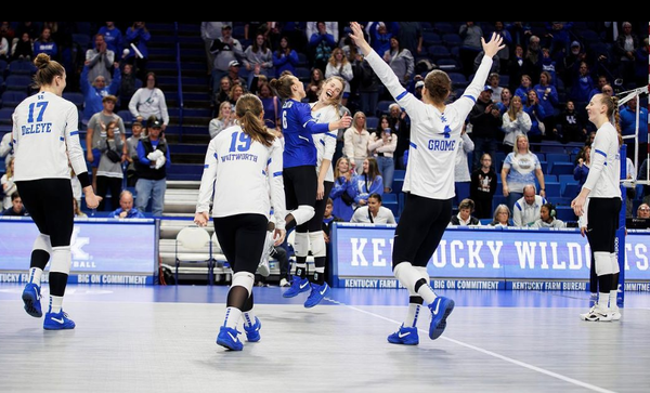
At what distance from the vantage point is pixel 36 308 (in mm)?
8102

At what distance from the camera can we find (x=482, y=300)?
12.8 meters

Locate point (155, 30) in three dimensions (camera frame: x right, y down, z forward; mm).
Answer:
(-4747, -4640, 24734)

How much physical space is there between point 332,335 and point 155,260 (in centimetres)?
760

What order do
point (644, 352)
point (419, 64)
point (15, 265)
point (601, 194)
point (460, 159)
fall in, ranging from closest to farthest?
point (644, 352)
point (601, 194)
point (15, 265)
point (460, 159)
point (419, 64)

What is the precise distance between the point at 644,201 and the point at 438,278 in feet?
19.0

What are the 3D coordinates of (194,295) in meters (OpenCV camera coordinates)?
(-1.87, 1.41, 12.66)

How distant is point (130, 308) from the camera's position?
1048 centimetres

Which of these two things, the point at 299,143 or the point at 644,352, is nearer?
the point at 644,352

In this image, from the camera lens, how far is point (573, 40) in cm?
2478

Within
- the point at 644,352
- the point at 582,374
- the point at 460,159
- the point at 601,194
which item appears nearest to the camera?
the point at 582,374

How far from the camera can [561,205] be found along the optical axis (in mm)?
19484

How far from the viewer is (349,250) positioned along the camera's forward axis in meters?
15.2

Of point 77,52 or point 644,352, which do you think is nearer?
point 644,352

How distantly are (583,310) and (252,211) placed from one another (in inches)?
239

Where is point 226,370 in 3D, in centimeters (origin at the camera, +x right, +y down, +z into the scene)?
(-67, 120, 607)

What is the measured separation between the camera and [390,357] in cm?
680

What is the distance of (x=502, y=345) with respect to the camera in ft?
25.2

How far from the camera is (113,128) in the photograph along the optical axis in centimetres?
1728

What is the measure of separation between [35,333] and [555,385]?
15.1 ft

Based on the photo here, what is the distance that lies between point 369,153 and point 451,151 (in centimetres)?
1022

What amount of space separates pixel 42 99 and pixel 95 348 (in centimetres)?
264

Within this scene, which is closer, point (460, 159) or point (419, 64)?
point (460, 159)
